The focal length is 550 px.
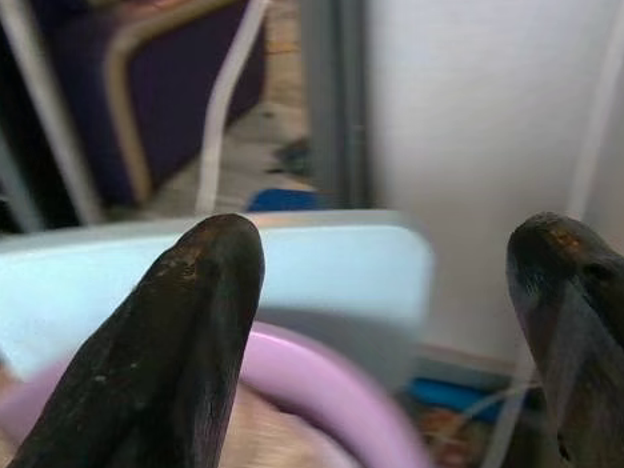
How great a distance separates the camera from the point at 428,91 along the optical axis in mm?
737

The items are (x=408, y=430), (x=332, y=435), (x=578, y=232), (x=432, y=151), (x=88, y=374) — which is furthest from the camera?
(x=432, y=151)

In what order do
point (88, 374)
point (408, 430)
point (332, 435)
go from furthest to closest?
point (332, 435) > point (408, 430) > point (88, 374)

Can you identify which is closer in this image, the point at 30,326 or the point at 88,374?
the point at 88,374

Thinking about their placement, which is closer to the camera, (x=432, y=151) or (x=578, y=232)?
(x=578, y=232)

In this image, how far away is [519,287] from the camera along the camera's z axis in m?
0.099

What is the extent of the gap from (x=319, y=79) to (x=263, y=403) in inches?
17.63

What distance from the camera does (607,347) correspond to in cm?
6.7

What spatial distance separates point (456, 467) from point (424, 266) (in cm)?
63.3

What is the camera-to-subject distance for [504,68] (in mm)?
680

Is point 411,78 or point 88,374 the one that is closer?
point 88,374

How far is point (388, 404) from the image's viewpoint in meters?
0.345

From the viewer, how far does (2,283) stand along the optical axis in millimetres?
438

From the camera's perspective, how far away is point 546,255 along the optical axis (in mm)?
87

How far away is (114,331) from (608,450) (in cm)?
6.4

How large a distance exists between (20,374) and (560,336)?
0.508 metres

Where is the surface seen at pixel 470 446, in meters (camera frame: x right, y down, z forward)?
(0.274, 0.367, 0.938)

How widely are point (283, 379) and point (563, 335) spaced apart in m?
0.345

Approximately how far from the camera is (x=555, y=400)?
86 mm

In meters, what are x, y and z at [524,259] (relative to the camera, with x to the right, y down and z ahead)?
(0.038, 0.005, 0.095)

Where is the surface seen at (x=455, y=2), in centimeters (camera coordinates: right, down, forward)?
(17.9, -29.0, 65.4)

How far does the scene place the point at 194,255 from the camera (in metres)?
0.083

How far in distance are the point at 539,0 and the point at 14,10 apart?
92.9 centimetres
